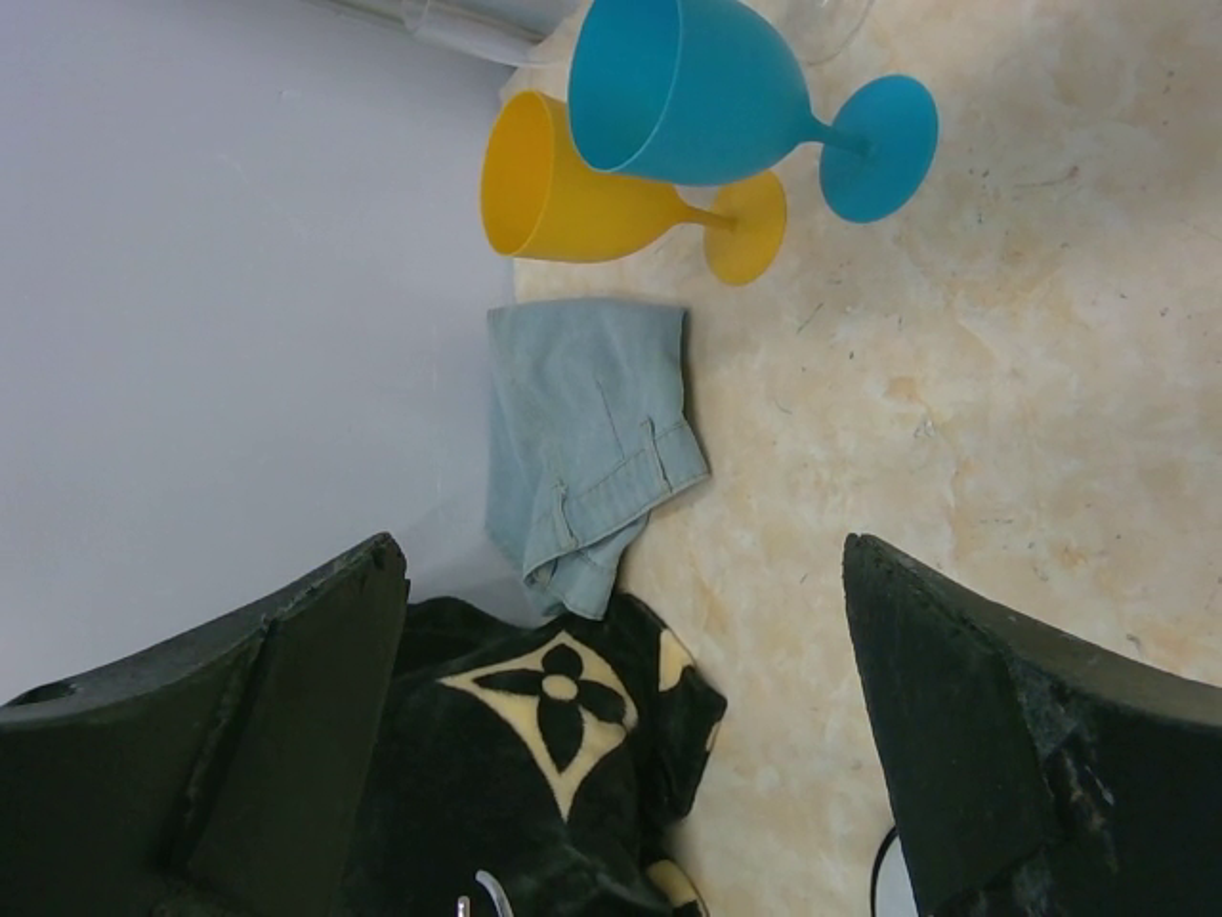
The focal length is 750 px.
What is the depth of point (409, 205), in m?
0.72
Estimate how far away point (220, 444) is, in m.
0.60
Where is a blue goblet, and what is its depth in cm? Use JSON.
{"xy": [690, 94], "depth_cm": 28.2}
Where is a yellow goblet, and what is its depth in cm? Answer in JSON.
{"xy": [548, 209], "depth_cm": 36.3}
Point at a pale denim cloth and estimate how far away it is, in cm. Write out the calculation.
Position in the image: (596, 444)
Edges: (594, 618), (600, 299)
Size in the image = √((600 − 594)² + (618 − 299)²) = 319 px
True size ≈ 24.8 cm
Distance from the camera = focal length × true size / size in the image = 750 × 24.8 / 319 = 58.3 cm
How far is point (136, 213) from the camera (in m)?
0.59
